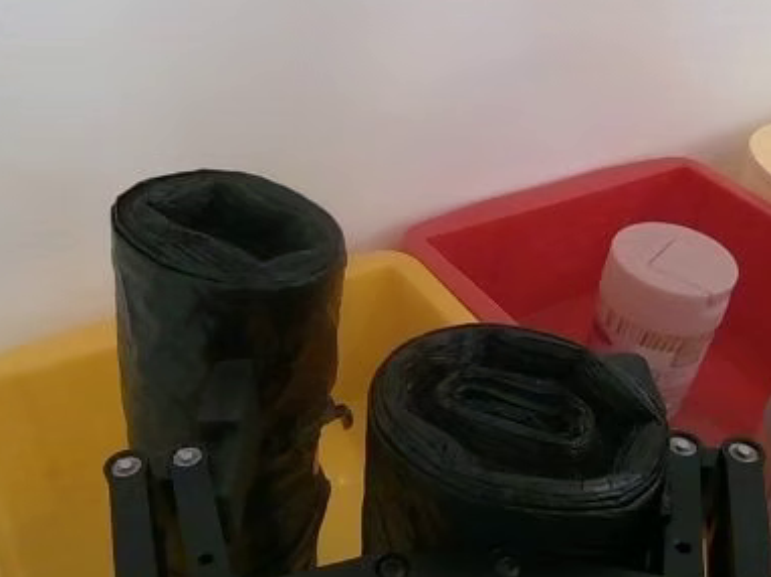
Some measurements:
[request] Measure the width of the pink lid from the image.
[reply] Around 4.8cm.
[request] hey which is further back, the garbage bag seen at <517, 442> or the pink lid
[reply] The pink lid.
